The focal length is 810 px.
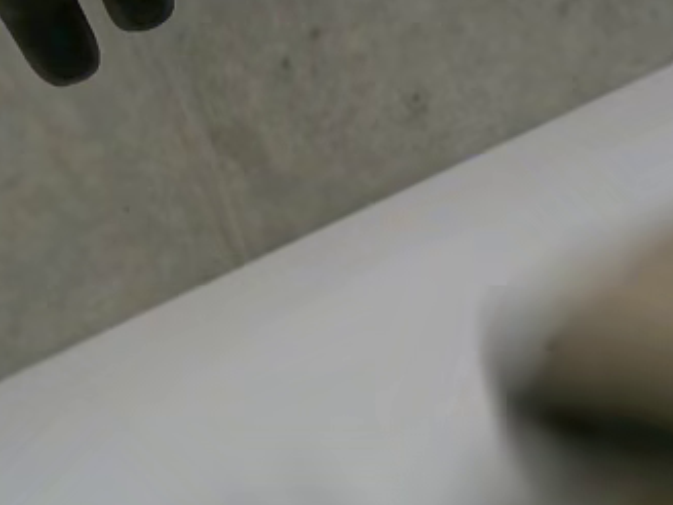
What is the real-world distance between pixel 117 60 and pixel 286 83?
0.482 feet

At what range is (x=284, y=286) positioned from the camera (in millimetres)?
633

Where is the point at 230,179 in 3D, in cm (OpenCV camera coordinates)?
(-9.3, -6.5, 72.4)

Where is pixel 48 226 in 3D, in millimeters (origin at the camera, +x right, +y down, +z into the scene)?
(-234, -21, 668)

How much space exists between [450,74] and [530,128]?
113mm

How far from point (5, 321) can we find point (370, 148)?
1.168ft

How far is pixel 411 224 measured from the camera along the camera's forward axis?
661 mm

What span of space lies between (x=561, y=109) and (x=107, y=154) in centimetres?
47.0

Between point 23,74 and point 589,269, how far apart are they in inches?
18.03

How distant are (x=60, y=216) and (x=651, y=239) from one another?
18.08 inches

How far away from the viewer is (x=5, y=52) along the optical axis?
0.637 metres

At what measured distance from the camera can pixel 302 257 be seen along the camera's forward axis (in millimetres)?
684

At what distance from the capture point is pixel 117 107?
677 millimetres

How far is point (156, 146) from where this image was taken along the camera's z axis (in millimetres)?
694

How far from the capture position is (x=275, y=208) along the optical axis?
0.745m

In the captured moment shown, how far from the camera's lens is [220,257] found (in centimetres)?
72.9

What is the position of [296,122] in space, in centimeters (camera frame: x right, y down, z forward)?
(-3.6, -11.9, 74.0)

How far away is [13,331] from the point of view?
669 millimetres
